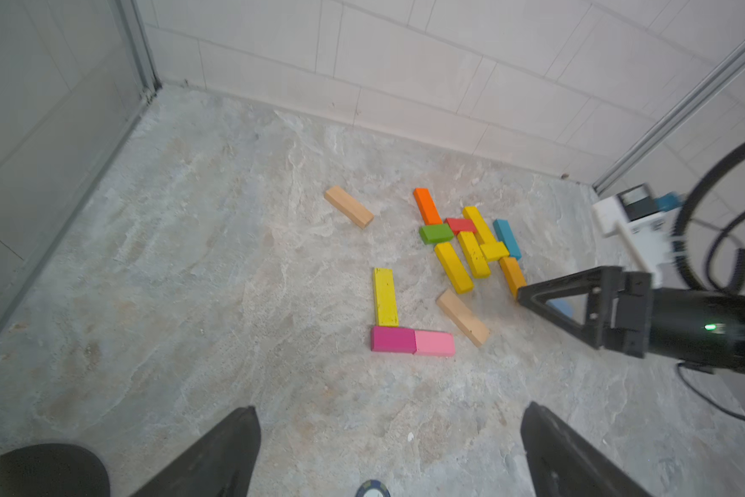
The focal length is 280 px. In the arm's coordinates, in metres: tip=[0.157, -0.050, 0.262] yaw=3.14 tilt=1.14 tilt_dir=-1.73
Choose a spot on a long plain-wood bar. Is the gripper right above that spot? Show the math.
Long plain-wood bar: pixel (463, 317)
Going straight down, the gripper lands at: (314, 461)
Gap right in the picture ≈ 0.189 m
Gap up in the picture ≈ 0.167 m
Picture right, in the arm's axes = (cos(yaw), sin(yaw)) = (cos(3.14), sin(3.14)) = (-1.000, 0.002)
Picture up, in the arm's axes = (-sin(yaw), cos(yaw)) = (-0.002, -1.000)
Move = gap right · picture right + gap up · picture up = 0.189 · (-1.000, 0.002) + 0.167 · (-0.002, -1.000) = (-0.189, -0.167) m
Target = tip + move = (0.157, -0.050) + (-0.189, -0.167) = (-0.032, -0.217) m
Distance to move = √((-0.189)² + (-0.167)²) = 0.252 m
Lined up (within 0.02 m)? 0.252 ≥ 0.02, so no
